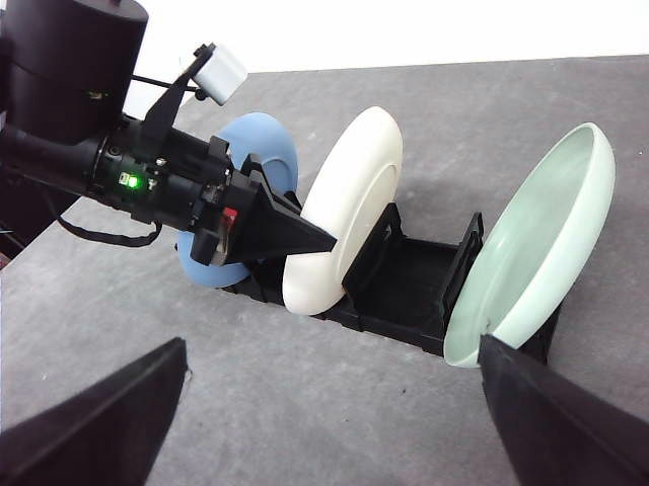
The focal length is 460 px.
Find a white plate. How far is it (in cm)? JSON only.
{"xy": [355, 186], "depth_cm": 35.5}
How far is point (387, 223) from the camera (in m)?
0.464
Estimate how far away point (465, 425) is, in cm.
36.5
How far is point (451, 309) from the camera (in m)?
0.401
